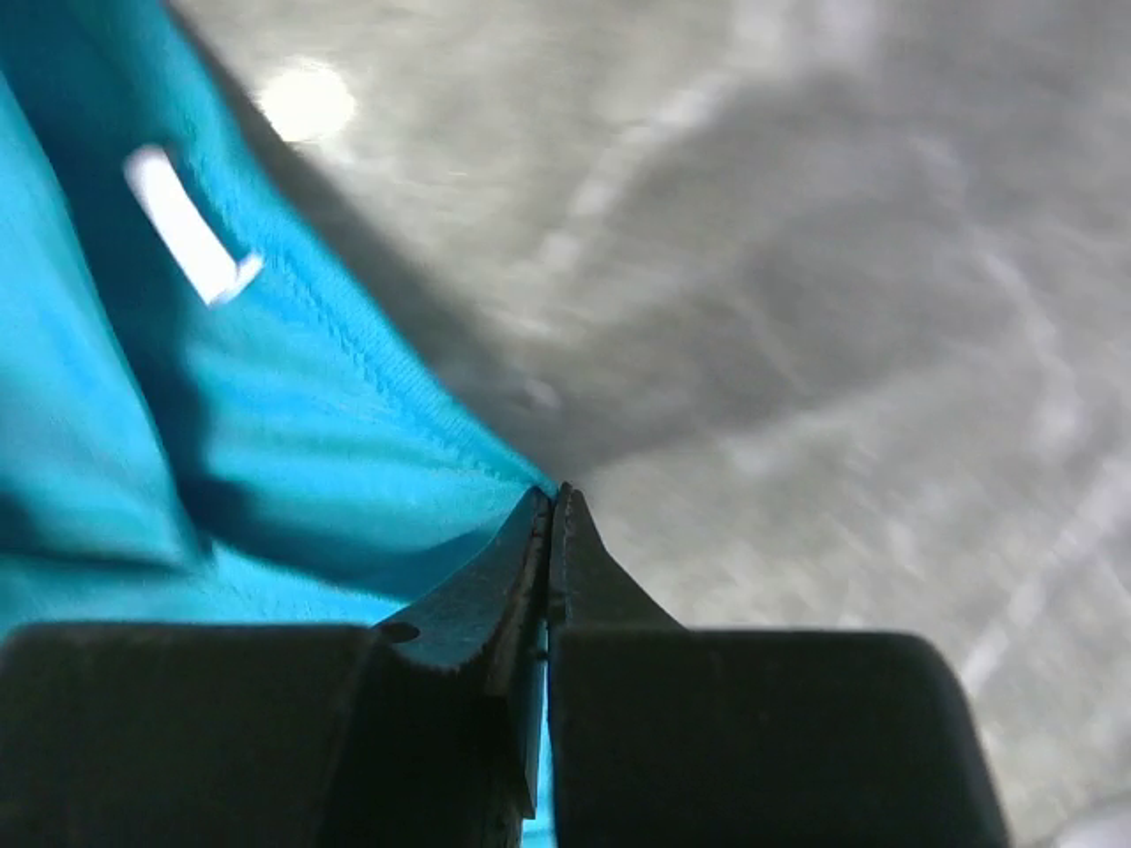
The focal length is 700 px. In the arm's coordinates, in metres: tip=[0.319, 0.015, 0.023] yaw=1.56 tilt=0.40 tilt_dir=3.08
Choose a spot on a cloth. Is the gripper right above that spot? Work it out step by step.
Cloth: pixel (253, 458)
Spot straight below the gripper: (555, 472)
Offset right in the image ≈ -0.066 m
Offset up in the image ≈ 0.007 m
Image right, in the arm's axes = (cos(yaw), sin(yaw)) = (cos(1.56), sin(1.56)) = (0.011, 1.000)
Image up, in the arm's axes = (-sin(yaw), cos(yaw)) = (-1.000, 0.011)
Move = offset right × image right + offset up × image up = -0.066 × (0.011, 1.000) + 0.007 × (-1.000, 0.011) = (-0.008, -0.066) m
Target = tip + move = (0.319, 0.015) + (-0.008, -0.066) = (0.311, -0.051) m
Distance to move = √((-0.008)² + (-0.066)²) = 0.066 m
Lined up (within 0.02 m)? 0.066 ≥ 0.02, so no
